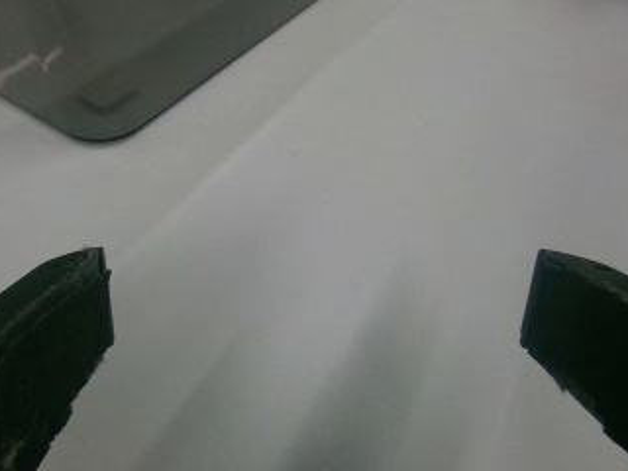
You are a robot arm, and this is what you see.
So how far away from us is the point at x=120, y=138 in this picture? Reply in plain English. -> About 18.2 cm.
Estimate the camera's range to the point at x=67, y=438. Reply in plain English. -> 11.5 cm from the camera.
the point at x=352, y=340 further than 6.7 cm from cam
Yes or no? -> yes
